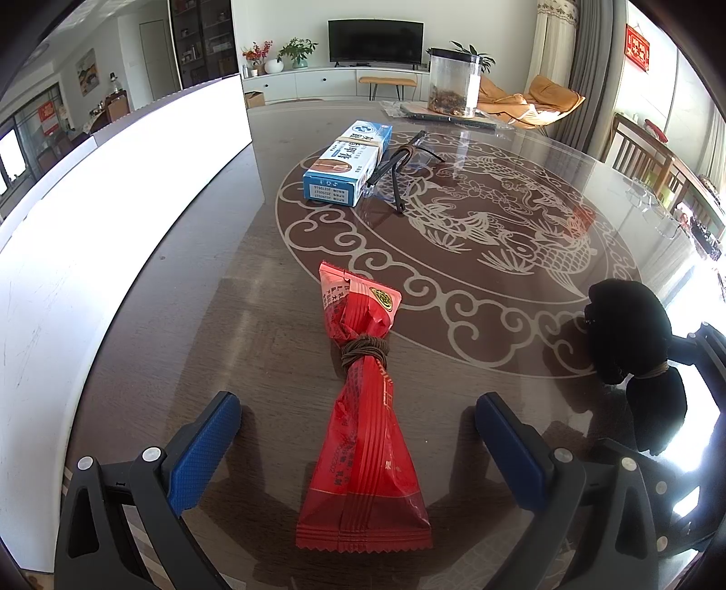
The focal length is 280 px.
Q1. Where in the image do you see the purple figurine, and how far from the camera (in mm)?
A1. No purple figurine visible

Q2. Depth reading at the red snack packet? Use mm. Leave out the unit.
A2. 81

